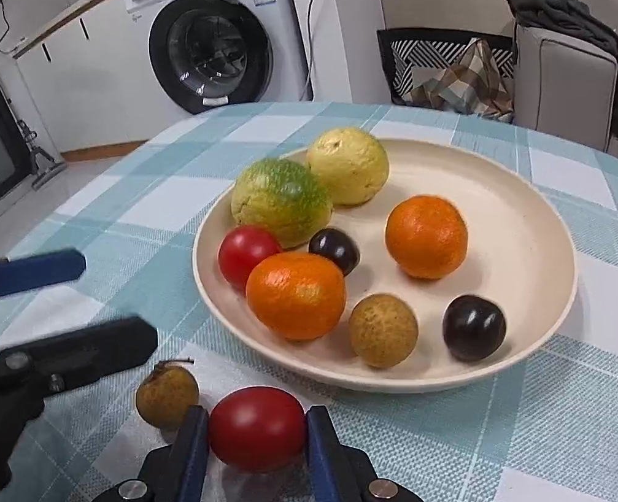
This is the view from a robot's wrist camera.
[INFO] measured depth of the spot at (186,26): 43.2 inches
[INFO] more distant: the spot at (170,372) or the spot at (134,125): The spot at (134,125)
[INFO] distance camera to the spot at (109,28): 48.1 inches
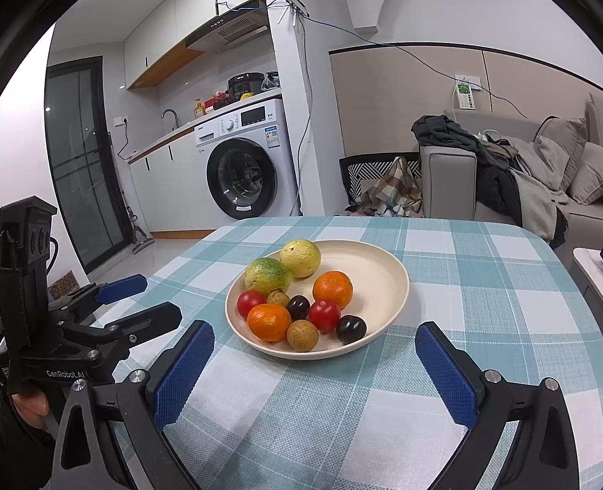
[INFO] measured depth of the spot at (397,301): 8.5 inches
[INFO] more distant: the spot at (455,273) or the spot at (296,388): The spot at (455,273)
[INFO] distance camera to the spot at (417,90): 46.5 inches
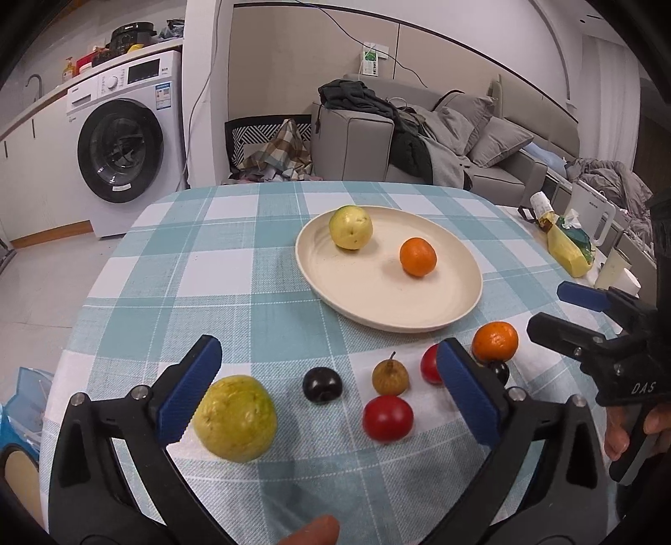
[INFO] measured depth of the spot at (375,250): 11.5 inches
[INFO] more distant: the spot at (342,45) or the spot at (463,213): The spot at (342,45)
[INFO] distance camera to the spot at (193,108): 31.5 inches
